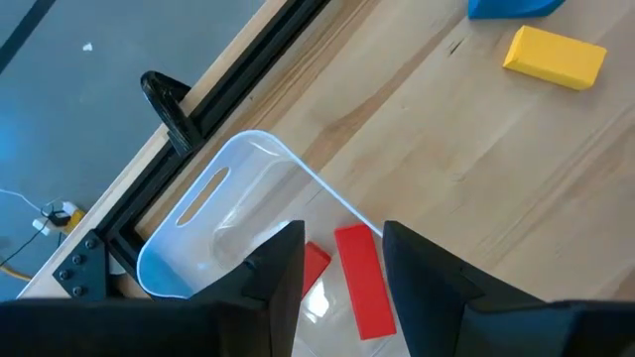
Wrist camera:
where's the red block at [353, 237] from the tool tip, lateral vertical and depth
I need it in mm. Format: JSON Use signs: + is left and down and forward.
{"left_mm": -17, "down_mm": 76, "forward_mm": 132}
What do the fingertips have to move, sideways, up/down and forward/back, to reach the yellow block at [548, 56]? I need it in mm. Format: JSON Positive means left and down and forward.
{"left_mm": -161, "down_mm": -63, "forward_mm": 161}
